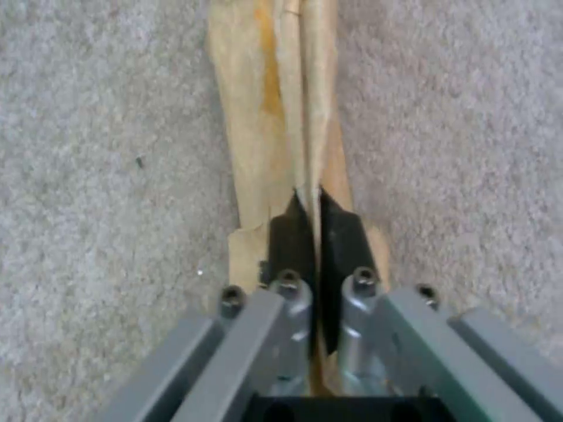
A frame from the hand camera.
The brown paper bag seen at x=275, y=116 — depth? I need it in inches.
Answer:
5.4
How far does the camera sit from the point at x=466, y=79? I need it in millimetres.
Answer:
154
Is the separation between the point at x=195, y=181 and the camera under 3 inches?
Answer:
No
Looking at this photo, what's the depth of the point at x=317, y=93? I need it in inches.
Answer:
4.8
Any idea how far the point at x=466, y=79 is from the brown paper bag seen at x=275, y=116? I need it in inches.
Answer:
4.2
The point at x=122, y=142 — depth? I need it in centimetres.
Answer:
14.6
